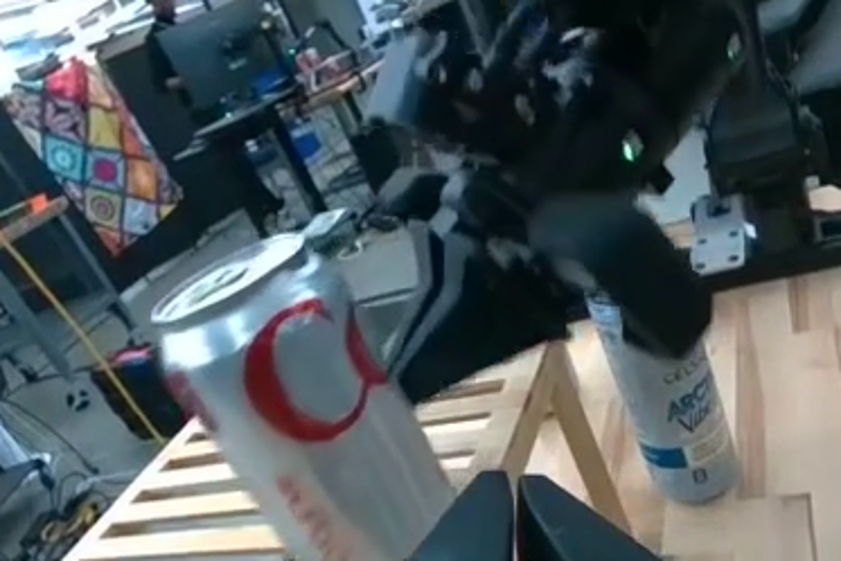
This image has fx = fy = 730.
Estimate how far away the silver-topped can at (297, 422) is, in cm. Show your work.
Real span ~ 5.5 cm
Endpoints: (232, 470), (378, 364)
Span in the image = sqrt((378 - 232)**2 + (470 - 364)**2) = 180 px
Distance from the camera = focal length * real span / span in the image = 730 * 5.5 / 180 = 22.3 cm
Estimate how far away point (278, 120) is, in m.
4.292
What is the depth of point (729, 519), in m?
0.453
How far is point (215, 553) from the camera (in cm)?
33.8
